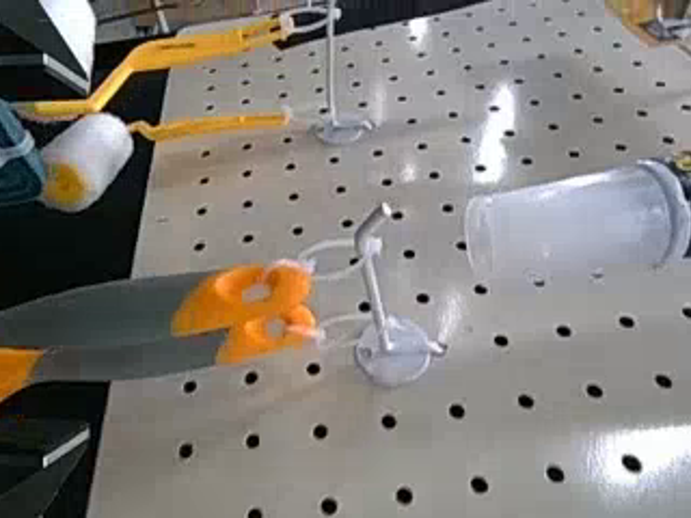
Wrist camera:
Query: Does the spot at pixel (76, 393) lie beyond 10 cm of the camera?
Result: yes
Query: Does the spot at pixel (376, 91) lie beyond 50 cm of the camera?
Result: no
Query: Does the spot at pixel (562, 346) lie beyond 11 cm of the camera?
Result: yes
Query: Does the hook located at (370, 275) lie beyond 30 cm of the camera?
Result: no
